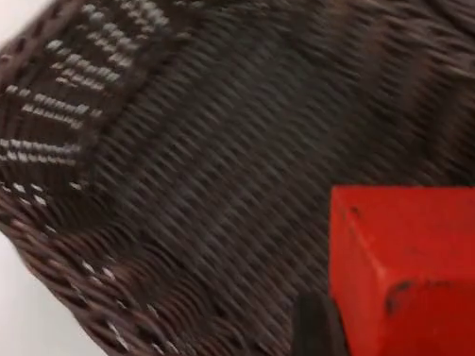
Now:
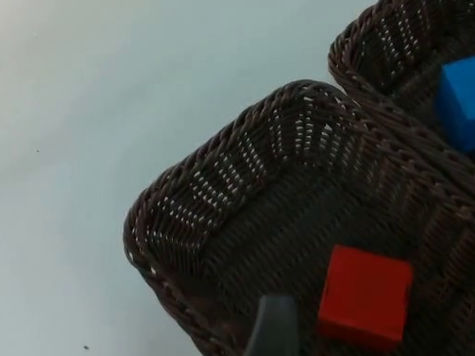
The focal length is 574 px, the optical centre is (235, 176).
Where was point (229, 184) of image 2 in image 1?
[112, 54]
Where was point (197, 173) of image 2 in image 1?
[53, 42]
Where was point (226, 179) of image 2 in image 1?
[103, 47]
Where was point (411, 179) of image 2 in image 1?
[381, 19]
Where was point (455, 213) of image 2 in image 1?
[451, 68]
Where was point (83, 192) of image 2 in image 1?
out of view
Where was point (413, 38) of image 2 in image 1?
out of view
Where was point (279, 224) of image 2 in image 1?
[196, 106]
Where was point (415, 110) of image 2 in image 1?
out of view
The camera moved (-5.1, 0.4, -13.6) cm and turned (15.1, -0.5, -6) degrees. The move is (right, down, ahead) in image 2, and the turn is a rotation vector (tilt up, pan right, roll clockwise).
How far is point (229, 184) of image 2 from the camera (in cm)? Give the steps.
Match in image 1: (112, 54)
Lens distortion: small
Corrected for the turn = (112, 54) rotated by (-15.1, 0.5, 6) degrees = (125, 195)
Parallax in x = 125 - 229 = -104 px
Pixels from centre = 125 - 235 = -110 px
Depth = (focal length * move right - pixels from centre * move ahead) / parallax = (574 * (-5.1) - (-110) * (-13.6)) / (-104) = (-2927.4 - 1496) / (-104) = -4423.4 / (-104) = 42.5 cm
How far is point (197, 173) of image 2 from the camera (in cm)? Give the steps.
Match in image 1: (53, 42)
Lens distortion: small
Corrected for the turn = (53, 42) rotated by (-15.1, 0.5, 6) degrees = (71, 178)
Parallax in x = 71 - 197 = -126 px
Pixels from centre = 71 - 235 = -164 px
Depth = (focal length * move right - pixels from centre * move ahead) / parallax = (574 * (-5.1) - (-164) * (-13.6)) / (-126) = (-2927.4 - 2230.4) / (-126) = -5157.8 / (-126) = 40.9 cm
